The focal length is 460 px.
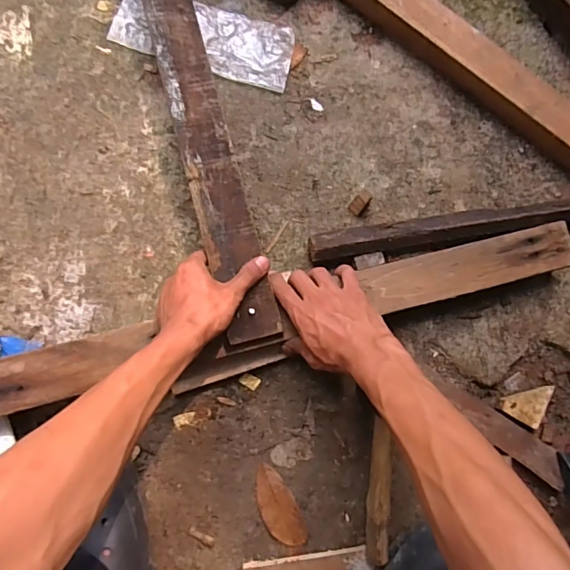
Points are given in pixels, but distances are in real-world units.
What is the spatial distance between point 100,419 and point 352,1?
603mm

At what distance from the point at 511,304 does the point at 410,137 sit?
10.34 inches

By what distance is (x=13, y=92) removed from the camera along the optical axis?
24.09 inches

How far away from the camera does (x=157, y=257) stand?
0.59 meters

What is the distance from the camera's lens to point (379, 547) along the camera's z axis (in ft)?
1.71

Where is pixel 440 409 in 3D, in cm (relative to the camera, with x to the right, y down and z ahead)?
(12.2, 9.8, 35.7)

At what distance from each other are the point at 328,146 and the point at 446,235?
0.640ft

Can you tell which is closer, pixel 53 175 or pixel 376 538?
pixel 376 538

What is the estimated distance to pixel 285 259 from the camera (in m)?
0.60

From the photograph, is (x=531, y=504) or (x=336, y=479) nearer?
(x=531, y=504)

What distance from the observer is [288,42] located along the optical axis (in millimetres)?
626

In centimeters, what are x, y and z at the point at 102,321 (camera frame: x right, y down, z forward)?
(-22.0, 4.5, 57.9)

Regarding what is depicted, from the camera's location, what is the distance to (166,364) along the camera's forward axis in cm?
39.8

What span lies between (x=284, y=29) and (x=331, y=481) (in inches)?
23.40

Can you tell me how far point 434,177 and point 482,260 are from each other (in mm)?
134

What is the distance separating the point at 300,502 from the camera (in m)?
0.57

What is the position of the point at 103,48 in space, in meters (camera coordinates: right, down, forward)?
(-0.236, -0.310, 0.626)

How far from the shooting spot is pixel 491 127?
2.069ft

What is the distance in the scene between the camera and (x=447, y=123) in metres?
0.63

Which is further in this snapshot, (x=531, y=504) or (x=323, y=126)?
(x=323, y=126)

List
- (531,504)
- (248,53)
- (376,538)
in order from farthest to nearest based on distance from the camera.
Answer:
1. (248,53)
2. (376,538)
3. (531,504)

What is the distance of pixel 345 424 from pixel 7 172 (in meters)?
0.52

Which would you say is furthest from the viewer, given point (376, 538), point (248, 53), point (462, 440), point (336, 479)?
point (248, 53)
